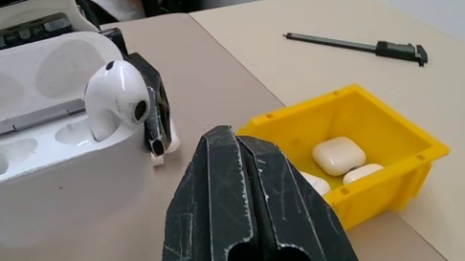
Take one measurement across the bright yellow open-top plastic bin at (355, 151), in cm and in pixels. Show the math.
Actual span ≈ 13.1 cm
Edges: (300, 103), (409, 199)
Span in pixels = √((409 − 300)² + (199 − 103)²) = 145 px
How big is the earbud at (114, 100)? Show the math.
Actual span ≈ 1.6 cm
Edges: (100, 68), (125, 122)
Span in pixels = √((125 − 100)² + (122 − 68)²) = 60 px
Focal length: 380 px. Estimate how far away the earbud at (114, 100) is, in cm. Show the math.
Depth = focal length × actual span ÷ span in pixels = 380 × 1.6 ÷ 60 = 10.1 cm
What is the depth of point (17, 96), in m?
0.111
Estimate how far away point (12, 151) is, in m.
0.106
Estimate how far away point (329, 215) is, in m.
0.065
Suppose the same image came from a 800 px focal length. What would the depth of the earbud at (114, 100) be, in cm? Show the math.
Depth = focal length × actual span ÷ span in pixels = 800 × 1.6 ÷ 60 = 21.3 cm
